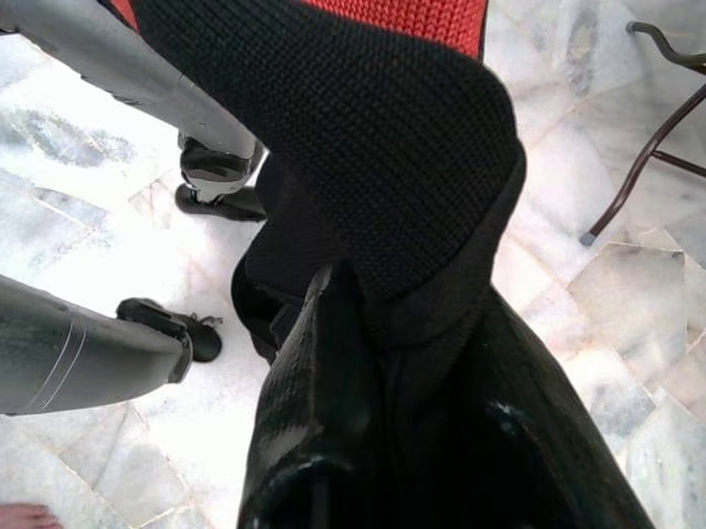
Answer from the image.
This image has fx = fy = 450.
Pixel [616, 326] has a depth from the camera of 960 mm.
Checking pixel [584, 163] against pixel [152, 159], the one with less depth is pixel [152, 159].
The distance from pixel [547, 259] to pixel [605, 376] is 272 mm.
